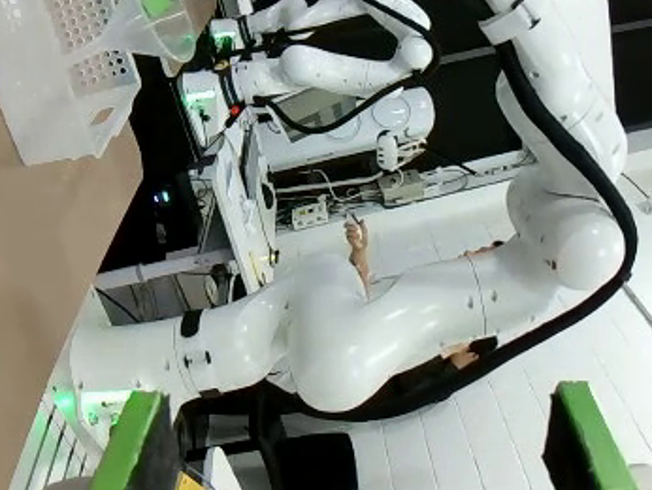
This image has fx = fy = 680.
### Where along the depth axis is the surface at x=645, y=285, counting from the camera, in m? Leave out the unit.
3.59

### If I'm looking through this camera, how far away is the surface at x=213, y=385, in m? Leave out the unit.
0.85

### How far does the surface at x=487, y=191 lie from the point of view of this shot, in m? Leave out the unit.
4.97

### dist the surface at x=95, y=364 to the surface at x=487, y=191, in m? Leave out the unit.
4.43

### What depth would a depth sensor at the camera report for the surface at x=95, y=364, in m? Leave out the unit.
0.84

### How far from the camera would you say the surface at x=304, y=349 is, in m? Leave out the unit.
0.79

